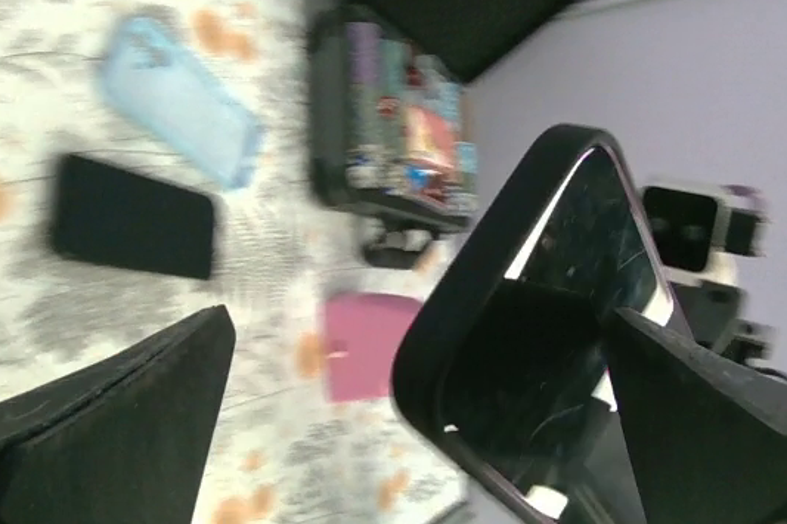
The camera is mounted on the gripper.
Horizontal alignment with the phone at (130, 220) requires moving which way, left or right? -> left
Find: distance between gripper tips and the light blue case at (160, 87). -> about 416 millimeters
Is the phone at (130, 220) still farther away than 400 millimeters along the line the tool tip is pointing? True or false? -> false
